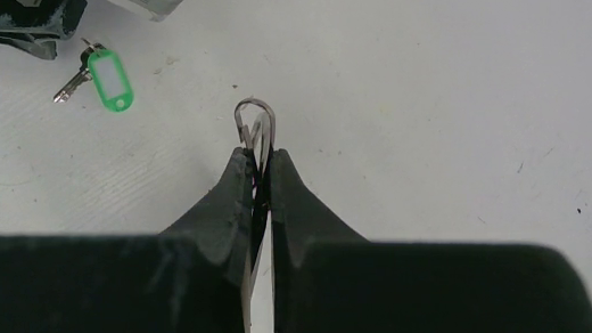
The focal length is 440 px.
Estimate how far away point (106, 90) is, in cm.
32.2
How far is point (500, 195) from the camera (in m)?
0.396
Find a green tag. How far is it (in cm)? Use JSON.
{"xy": [105, 65], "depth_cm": 32.5}
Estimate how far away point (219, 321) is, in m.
0.056
